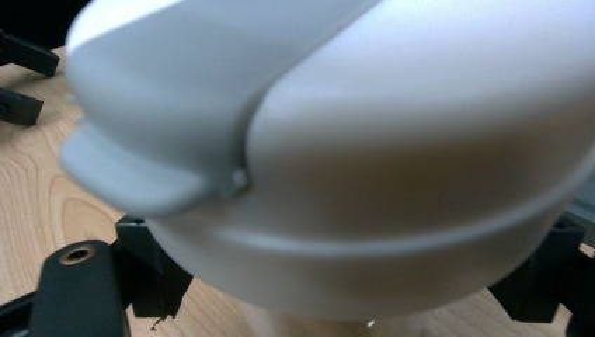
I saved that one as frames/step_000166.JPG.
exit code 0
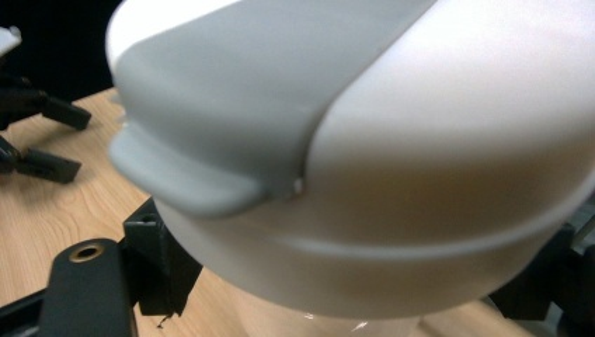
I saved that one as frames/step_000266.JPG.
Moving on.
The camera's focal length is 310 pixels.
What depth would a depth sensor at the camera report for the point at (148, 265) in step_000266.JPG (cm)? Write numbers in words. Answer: seven centimetres
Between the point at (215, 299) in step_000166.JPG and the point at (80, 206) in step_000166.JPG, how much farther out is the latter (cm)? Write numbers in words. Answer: five centimetres
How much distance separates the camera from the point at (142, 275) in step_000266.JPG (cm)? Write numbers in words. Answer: seven centimetres
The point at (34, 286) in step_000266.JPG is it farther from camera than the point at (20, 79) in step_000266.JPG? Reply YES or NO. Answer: NO
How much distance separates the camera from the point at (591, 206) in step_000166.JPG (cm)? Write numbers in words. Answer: thirteen centimetres
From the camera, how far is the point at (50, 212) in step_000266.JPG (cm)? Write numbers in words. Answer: twenty-six centimetres
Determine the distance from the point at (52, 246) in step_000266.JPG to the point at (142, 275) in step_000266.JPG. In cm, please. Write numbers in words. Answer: twenty-two centimetres
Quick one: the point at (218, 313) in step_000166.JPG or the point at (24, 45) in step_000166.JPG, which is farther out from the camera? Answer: the point at (24, 45) in step_000166.JPG
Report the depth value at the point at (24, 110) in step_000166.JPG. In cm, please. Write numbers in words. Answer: twenty-three centimetres
